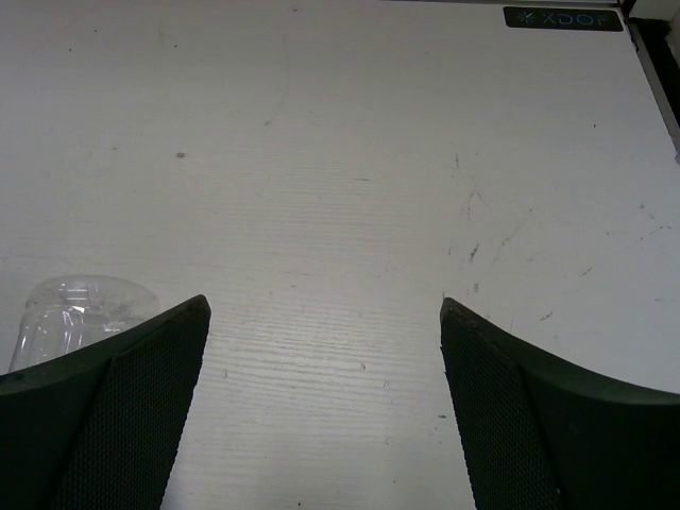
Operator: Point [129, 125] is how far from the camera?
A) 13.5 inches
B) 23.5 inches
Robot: A
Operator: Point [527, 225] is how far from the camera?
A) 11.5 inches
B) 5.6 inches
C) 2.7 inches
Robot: A
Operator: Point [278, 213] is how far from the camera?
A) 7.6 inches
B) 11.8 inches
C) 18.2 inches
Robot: B
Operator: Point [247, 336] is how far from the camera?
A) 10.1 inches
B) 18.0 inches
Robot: A
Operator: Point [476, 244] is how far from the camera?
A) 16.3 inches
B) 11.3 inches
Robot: B
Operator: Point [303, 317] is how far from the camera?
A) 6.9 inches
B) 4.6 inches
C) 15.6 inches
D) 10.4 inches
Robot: D
